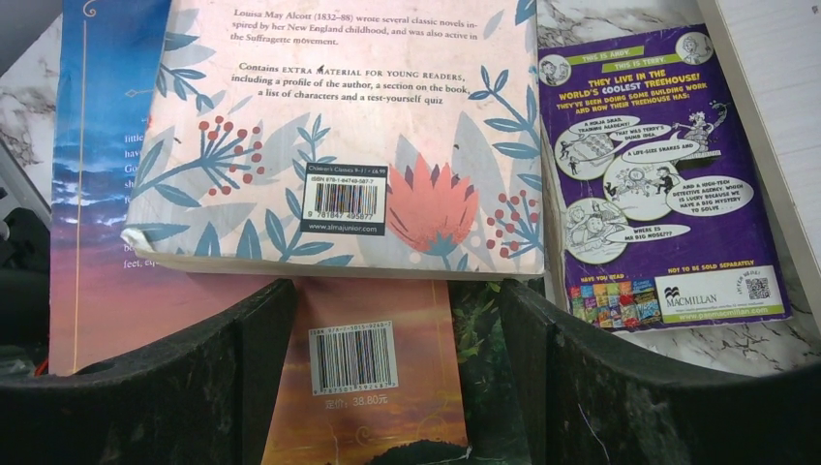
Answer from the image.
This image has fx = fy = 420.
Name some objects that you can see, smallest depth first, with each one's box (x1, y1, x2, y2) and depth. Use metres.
- pink floral book: [122, 0, 545, 280], 0.133 m
- orange and blue book: [49, 0, 468, 464], 0.145 m
- white rectangular object: [309, 321, 399, 395], 0.146 m
- white rectangular object: [698, 0, 821, 326], 0.228 m
- white rectangular object: [655, 265, 783, 324], 0.247 m
- purple book: [537, 25, 790, 330], 0.265 m

